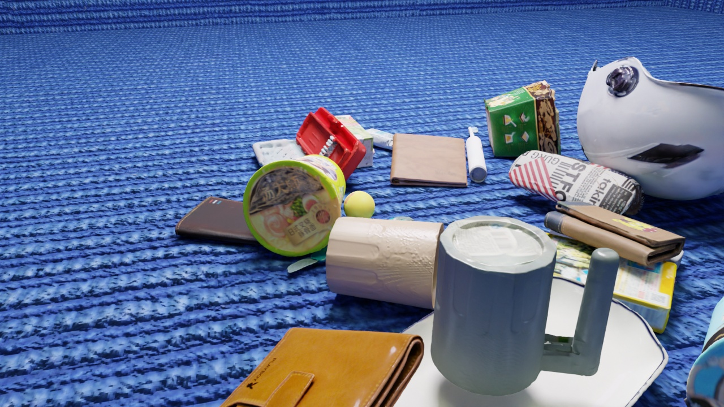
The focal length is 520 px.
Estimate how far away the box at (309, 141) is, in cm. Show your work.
Edges: (252, 146), (362, 166)
True size ≈ 17.4 cm
Size in the image = √((362 − 252)² + (166 − 146)²) = 112 px
Distance from the camera = focal length × true size ÷ size in the image = 520 × 17.4 ÷ 112 = 80.8 cm
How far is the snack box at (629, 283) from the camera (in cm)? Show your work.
Edges: (554, 270), (672, 299)
True size ≈ 12.2 cm
Size in the image = √((672 − 554)² + (299 − 270)²) = 122 px
Distance from the camera = focal length × true size ÷ size in the image = 520 × 12.2 ÷ 122 = 52.0 cm
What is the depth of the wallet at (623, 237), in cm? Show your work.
Edges: (548, 212), (673, 257)
True size ≈ 14.1 cm
Size in the image = √((673 − 548)² + (257 − 212)²) = 133 px
Distance from the camera = focal length × true size ÷ size in the image = 520 × 14.1 ÷ 133 = 55.1 cm
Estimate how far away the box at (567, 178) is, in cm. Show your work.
Edges: (510, 166), (643, 200)
True size ≈ 18.2 cm
Size in the image = √((643 − 510)² + (200 − 166)²) = 137 px
Distance from the camera = focal length × true size ÷ size in the image = 520 × 18.2 ÷ 137 = 69.1 cm
